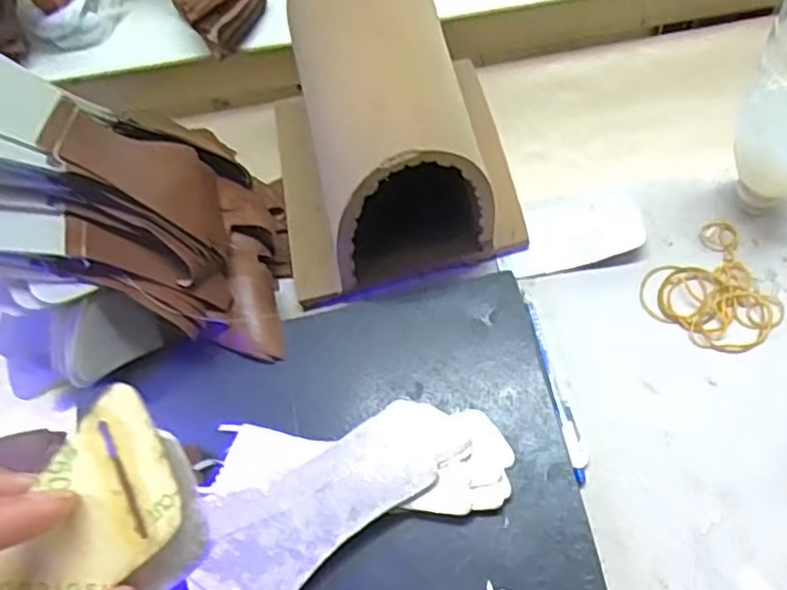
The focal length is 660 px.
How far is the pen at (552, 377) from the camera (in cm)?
43.2
